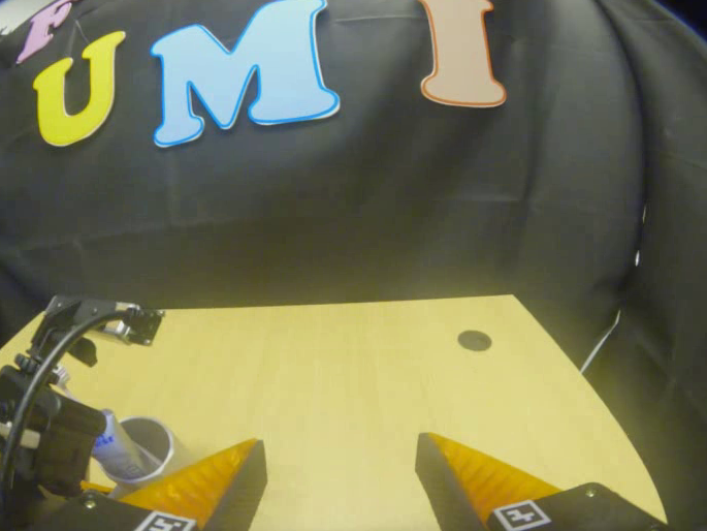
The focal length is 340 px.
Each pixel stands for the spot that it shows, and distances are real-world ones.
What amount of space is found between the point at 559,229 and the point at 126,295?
2.851 feet

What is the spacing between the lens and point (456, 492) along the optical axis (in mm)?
84

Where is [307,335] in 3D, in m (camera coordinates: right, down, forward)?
(-0.069, 0.117, 0.477)

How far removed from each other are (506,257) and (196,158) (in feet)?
1.872

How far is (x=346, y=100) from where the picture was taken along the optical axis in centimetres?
44.3

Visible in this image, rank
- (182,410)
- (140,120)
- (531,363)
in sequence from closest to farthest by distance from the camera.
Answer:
(182,410)
(531,363)
(140,120)

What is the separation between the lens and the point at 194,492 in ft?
0.265

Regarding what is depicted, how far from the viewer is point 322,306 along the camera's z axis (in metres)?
0.569

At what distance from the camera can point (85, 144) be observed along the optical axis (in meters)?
0.469

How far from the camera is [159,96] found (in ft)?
1.472

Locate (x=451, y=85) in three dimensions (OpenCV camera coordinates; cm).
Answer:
(15.3, -31.5, 42.1)

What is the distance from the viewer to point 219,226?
539 mm

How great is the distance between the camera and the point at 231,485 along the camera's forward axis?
3.55 inches

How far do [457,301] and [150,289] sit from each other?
607 millimetres

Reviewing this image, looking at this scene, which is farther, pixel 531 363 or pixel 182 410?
pixel 531 363

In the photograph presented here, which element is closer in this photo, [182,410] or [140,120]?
[182,410]

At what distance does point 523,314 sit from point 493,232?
0.169 m

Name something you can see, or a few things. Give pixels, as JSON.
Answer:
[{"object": "toothpaste tube", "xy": [115, 439]}]
